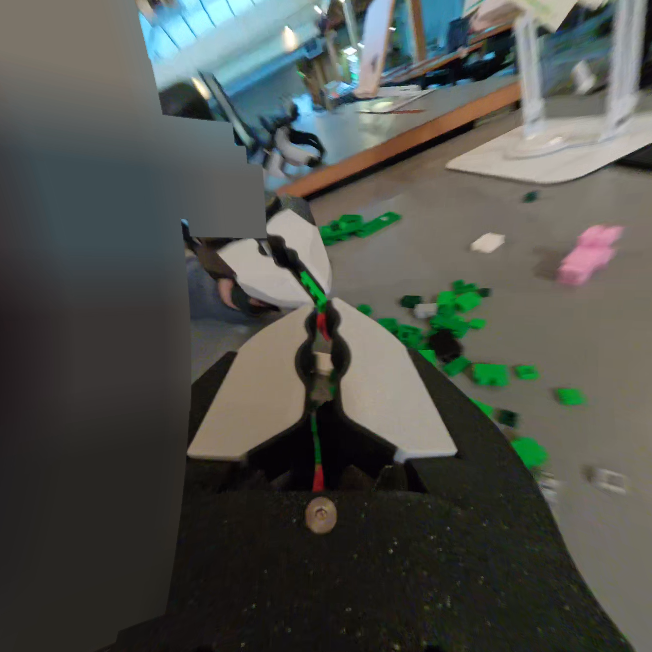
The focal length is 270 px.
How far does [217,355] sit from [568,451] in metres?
0.29

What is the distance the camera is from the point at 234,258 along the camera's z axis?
0.18 meters

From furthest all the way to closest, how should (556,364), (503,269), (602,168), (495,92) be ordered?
1. (495,92)
2. (602,168)
3. (503,269)
4. (556,364)

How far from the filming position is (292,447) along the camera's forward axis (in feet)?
0.24

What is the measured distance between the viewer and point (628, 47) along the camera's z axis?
26.3cm

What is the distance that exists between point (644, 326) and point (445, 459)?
188mm

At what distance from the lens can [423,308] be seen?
224mm

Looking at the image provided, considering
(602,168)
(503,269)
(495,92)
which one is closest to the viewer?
(503,269)

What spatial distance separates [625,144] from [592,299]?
10.40 inches

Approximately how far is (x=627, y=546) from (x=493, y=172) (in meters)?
0.41

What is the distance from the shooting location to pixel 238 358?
9.2cm

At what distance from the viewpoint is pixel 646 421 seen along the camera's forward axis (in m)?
0.13

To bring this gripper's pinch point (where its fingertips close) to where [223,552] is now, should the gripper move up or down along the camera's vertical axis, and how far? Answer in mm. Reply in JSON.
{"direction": "down", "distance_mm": 47}

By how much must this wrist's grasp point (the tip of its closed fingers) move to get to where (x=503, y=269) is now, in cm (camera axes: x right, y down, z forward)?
(15.4, -3.9, 9.2)

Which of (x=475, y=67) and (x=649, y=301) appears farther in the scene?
(x=475, y=67)

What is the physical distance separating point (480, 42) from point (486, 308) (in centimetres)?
415.6

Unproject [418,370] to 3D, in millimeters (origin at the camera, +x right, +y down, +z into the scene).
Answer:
(29, 14, 87)

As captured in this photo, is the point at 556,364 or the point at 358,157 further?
the point at 358,157

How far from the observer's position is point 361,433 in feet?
0.23

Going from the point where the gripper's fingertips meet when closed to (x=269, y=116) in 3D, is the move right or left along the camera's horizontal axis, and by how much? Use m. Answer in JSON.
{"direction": "left", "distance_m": 0.976}

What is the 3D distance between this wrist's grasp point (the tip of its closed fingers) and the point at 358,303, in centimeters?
13.7

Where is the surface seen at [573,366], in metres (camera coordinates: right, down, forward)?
(0.142, 0.024, 0.157)

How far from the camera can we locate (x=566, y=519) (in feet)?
0.38

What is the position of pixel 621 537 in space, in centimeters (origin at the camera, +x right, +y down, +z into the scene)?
(11.5, 8.2, 10.6)

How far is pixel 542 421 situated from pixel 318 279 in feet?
0.46

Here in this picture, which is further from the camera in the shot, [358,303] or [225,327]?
[225,327]

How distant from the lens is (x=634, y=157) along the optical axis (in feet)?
0.92
